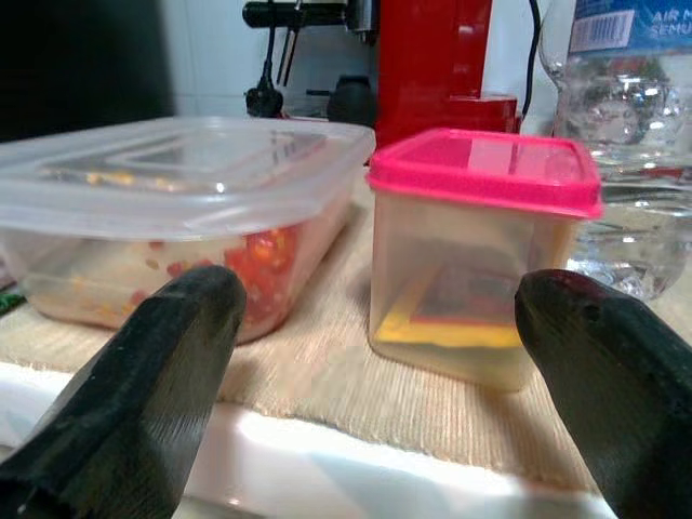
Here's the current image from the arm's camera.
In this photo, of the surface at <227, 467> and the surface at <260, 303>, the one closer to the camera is the surface at <227, 467>.
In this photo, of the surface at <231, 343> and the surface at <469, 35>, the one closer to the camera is the surface at <231, 343>.
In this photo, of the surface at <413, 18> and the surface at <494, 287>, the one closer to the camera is the surface at <494, 287>.
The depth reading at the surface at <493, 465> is 11 cm.
